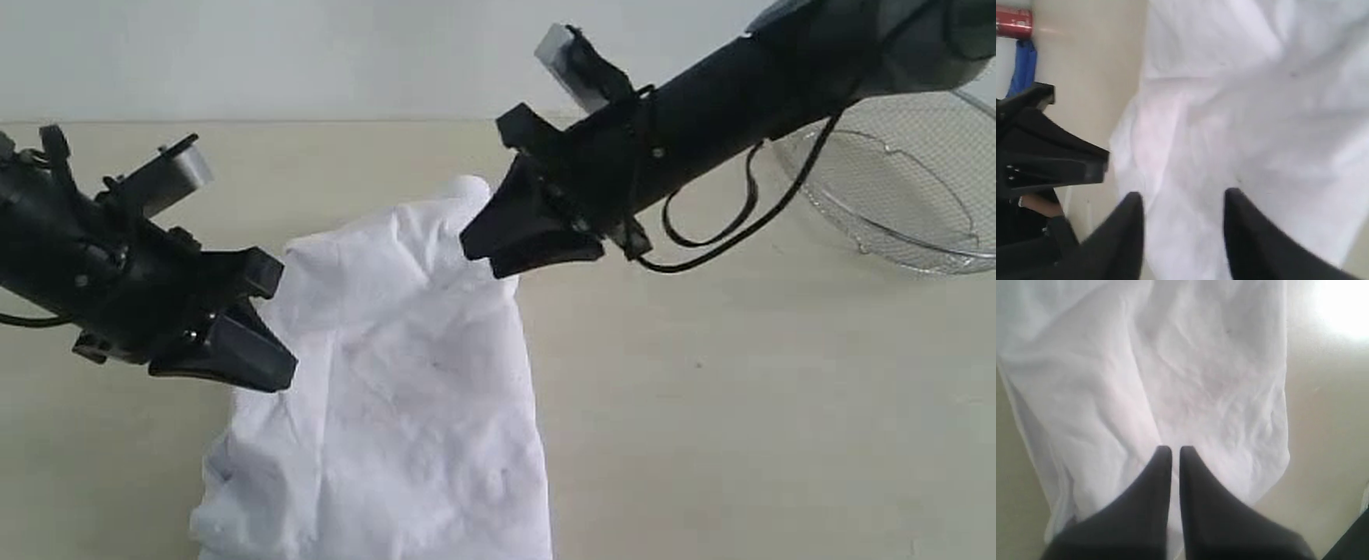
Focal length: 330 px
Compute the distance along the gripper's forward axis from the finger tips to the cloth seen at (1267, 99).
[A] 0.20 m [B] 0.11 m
[B]
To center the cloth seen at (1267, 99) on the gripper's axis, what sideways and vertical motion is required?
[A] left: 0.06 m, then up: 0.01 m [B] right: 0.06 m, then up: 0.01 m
[B]
